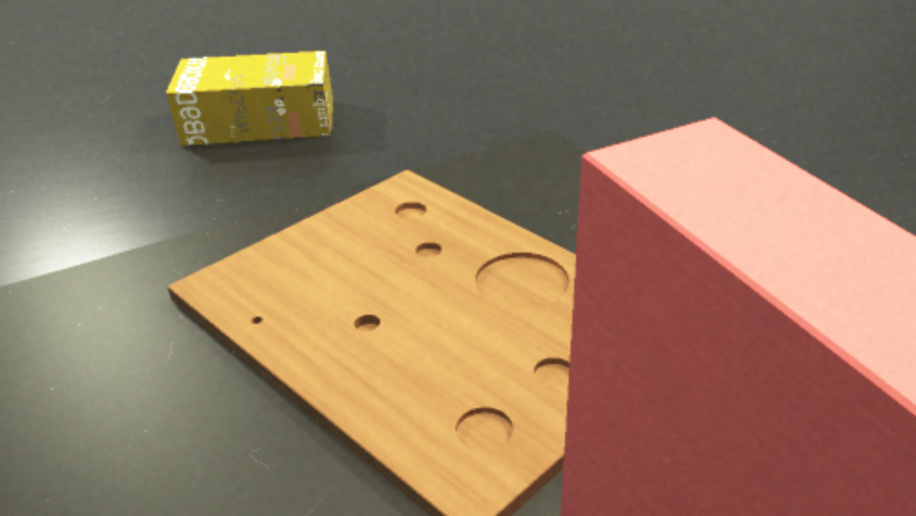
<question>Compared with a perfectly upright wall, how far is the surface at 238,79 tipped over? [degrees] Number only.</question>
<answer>89</answer>
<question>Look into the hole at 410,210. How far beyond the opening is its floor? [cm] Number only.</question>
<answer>0.4</answer>
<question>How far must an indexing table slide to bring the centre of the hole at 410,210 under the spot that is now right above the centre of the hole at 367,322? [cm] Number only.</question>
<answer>9.9</answer>
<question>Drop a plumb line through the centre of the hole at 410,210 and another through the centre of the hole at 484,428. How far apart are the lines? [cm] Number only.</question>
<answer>17.0</answer>
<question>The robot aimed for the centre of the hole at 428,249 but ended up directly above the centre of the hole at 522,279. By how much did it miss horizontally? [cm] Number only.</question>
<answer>5.5</answer>
